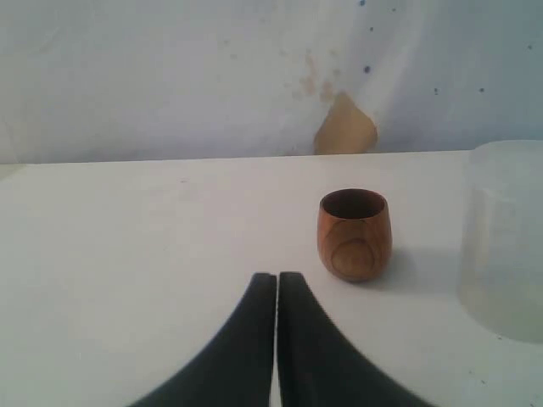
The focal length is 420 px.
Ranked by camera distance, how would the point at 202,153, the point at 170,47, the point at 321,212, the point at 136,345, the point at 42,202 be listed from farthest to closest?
the point at 202,153, the point at 170,47, the point at 42,202, the point at 321,212, the point at 136,345

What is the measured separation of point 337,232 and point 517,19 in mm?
493

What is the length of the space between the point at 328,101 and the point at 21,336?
0.560m

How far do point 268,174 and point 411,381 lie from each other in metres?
0.428

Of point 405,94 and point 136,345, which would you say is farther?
point 405,94

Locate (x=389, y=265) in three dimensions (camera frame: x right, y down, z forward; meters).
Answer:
(0.126, 0.086, 0.442)

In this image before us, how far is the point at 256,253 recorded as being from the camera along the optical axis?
482 mm

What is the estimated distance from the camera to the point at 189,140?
2.655 feet

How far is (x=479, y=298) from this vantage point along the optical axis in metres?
0.387

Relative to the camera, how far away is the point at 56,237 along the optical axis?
0.558 m

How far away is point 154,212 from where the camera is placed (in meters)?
0.602

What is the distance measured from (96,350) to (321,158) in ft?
1.585

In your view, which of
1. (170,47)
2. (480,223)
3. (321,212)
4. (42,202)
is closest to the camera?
(321,212)

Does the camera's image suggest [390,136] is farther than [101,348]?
Yes

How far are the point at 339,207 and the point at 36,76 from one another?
65.3 cm

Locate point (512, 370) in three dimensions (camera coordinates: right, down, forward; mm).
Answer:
(182, 140, 317)

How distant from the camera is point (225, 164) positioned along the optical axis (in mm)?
758

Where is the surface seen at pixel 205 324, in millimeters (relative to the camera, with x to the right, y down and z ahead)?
(-60, 129, 387)

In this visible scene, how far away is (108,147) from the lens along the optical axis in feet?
2.750

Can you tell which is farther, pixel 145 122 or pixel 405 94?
pixel 145 122

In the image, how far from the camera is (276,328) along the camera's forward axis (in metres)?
0.099

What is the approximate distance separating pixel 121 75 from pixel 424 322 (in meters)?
0.649

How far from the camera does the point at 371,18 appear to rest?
669 millimetres
